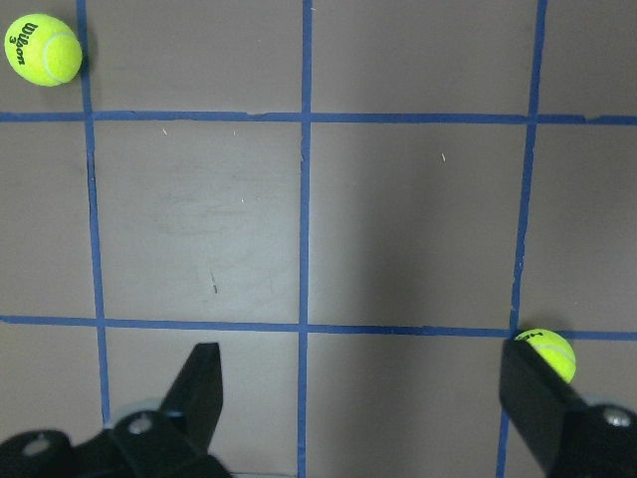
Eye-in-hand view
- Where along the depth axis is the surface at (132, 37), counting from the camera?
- 48.7 centimeters
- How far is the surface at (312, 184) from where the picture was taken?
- 50.6 centimeters
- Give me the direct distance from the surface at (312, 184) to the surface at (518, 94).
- 23.5 centimeters
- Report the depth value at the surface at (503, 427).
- 54.5 centimeters
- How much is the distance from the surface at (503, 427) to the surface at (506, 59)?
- 41.3 centimeters
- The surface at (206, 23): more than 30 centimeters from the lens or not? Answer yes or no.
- yes
